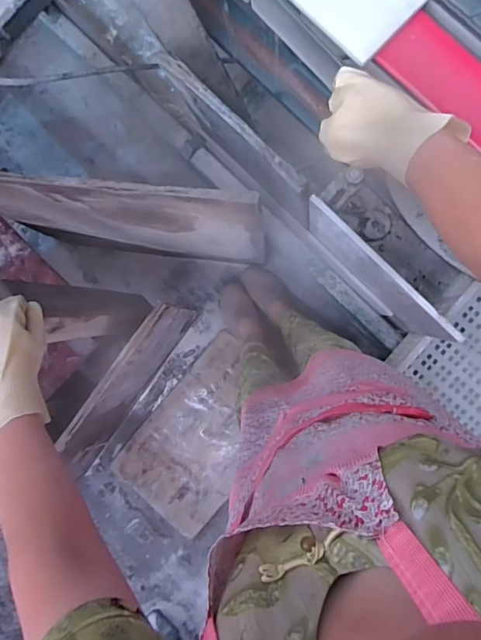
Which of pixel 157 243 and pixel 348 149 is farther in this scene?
pixel 157 243

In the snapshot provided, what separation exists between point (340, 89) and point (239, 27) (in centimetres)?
40.3

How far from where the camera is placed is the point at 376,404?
520mm

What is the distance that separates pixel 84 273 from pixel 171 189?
29.68 inches

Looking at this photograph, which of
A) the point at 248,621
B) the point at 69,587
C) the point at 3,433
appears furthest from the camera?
the point at 3,433

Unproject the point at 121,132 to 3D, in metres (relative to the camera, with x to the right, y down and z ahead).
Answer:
(-0.353, -0.555, 1.326)

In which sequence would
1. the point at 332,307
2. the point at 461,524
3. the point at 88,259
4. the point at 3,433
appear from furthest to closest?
the point at 88,259, the point at 332,307, the point at 3,433, the point at 461,524

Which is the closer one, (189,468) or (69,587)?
(69,587)

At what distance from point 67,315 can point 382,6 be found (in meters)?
0.618

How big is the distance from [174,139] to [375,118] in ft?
2.446

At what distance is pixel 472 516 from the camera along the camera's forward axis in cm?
23.7

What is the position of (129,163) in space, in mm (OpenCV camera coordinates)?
(-324, -460, 1312)

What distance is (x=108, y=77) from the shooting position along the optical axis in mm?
1096

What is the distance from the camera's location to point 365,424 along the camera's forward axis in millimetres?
471

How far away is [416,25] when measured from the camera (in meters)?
0.469

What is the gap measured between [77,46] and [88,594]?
120.7 cm

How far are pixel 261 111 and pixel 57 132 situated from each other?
1.900 feet

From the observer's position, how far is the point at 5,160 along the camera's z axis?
1348 mm

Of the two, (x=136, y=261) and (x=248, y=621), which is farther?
(x=136, y=261)

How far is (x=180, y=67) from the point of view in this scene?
2.177ft

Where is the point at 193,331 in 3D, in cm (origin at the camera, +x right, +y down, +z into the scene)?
(-13.4, 3.2, 127.6)

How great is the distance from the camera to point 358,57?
47.2cm

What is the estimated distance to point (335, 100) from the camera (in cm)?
47.5
